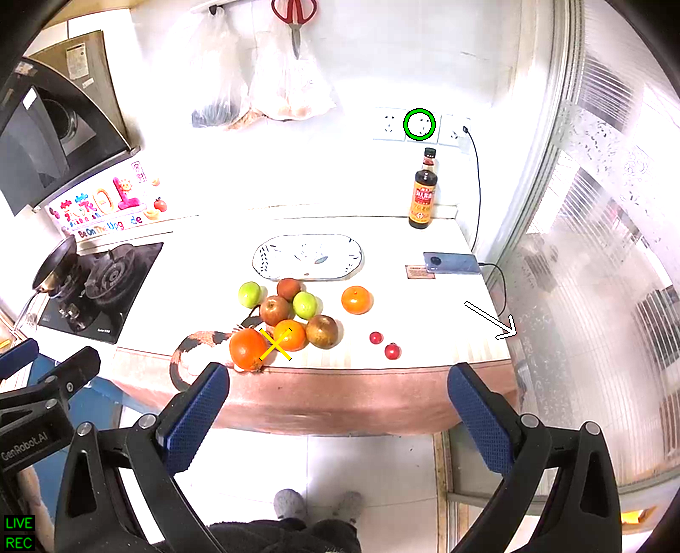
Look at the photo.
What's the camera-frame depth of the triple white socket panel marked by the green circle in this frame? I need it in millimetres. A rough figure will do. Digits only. 545
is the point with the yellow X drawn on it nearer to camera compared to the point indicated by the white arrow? Yes.
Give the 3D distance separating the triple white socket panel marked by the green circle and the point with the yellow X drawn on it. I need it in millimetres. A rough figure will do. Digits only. 617
